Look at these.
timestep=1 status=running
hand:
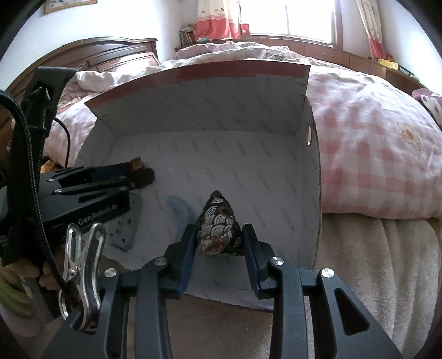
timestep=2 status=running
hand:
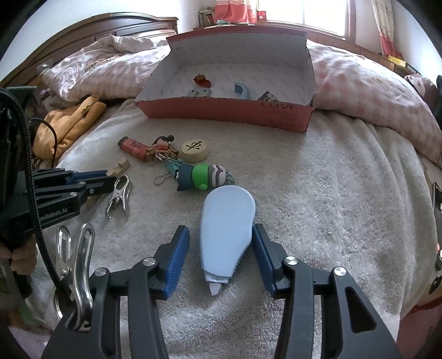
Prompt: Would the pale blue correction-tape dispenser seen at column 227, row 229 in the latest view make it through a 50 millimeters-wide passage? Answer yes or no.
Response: Yes

